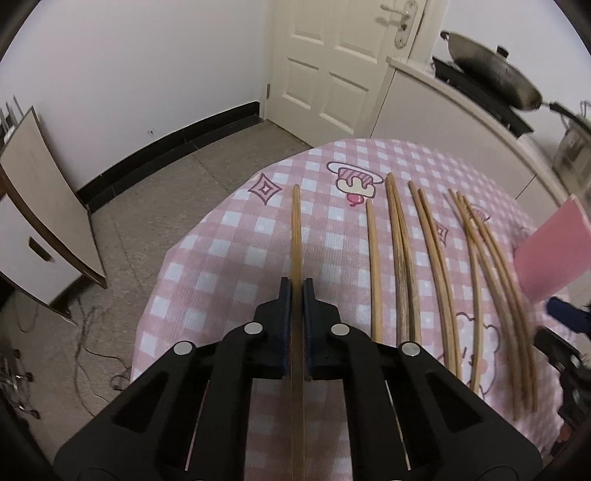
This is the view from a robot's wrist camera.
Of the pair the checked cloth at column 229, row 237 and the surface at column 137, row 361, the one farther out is the checked cloth at column 229, row 237.
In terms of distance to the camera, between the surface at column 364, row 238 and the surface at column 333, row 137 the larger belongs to the surface at column 333, row 137.
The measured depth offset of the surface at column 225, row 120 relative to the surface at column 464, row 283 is 1232 mm.
